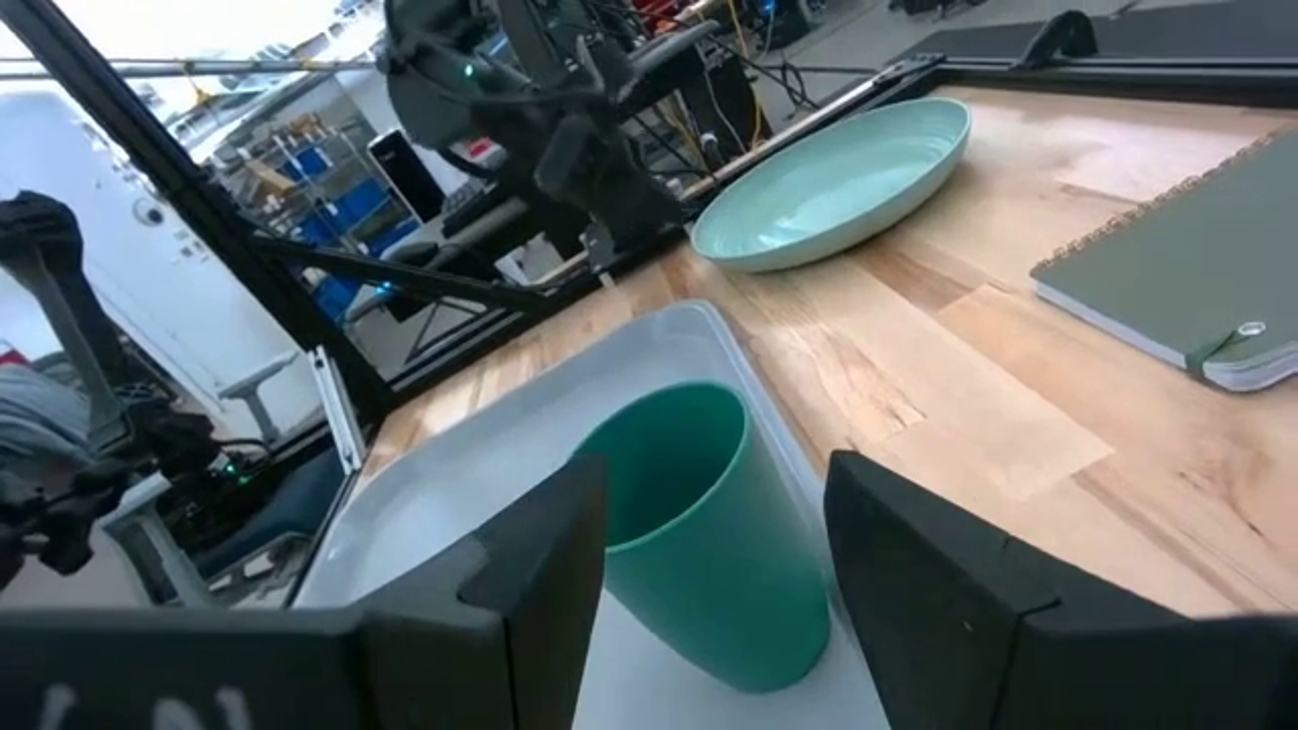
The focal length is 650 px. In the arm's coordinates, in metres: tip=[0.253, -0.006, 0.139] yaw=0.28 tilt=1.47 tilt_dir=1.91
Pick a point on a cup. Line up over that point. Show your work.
Cup: pixel (698, 530)
Going straight down, the gripper lands: below the image
Error right in the image ≈ -0.033 m
Error up in the image ≈ 0.067 m
Image right, in the arm's axes = (cos(yaw), sin(yaw)) = (cos(0.28), sin(0.28)) = (0.961, 0.276)
Image up, in the arm's axes = (-sin(yaw), cos(yaw)) = (-0.276, 0.961)
Move = error right × image right + error up × image up = -0.033 × (0.961, 0.276) + 0.067 × (-0.276, 0.961) = (-0.050, 0.055) m
New position = tip + move = (0.253, -0.006) + (-0.050, 0.055) = (0.203, 0.049) m
Distance to move = √((-0.050)² + 0.055²) = 0.074 m
Lined up to begin with (within 0.02 m)? 0.074 ≥ 0.02, so no
